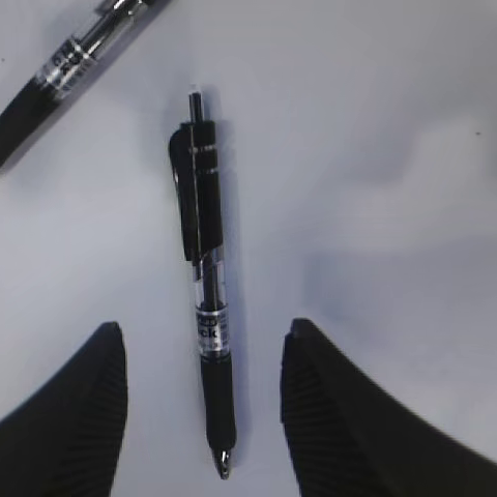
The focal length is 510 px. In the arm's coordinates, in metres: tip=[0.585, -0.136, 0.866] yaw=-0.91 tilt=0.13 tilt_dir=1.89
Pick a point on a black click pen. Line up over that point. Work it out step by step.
Black click pen: at (83, 51)
Going straight down, the gripper lands at: (218, 244)
Error right in the image ≈ -0.043 m
Error up in the image ≈ 0.061 m
Image right, in the arm's axes = (cos(yaw), sin(yaw)) = (cos(-0.91), sin(-0.91)) = (0.614, -0.790)
Image up, in the arm's axes = (-sin(yaw), cos(yaw)) = (0.790, 0.614)
Move = error right * image right + error up * image up = -0.043 * (0.614, -0.790) + 0.061 * (0.790, 0.614) = (0.022, 0.071) m
Target = tip + move = (0.585, -0.136) + (0.022, 0.071) = (0.607, -0.065) m
Length of the move = sqrt(0.022^2 + 0.071^2) = 0.074 m
Lined up already (within 0.02 m)? 0.074 >= 0.02, so no
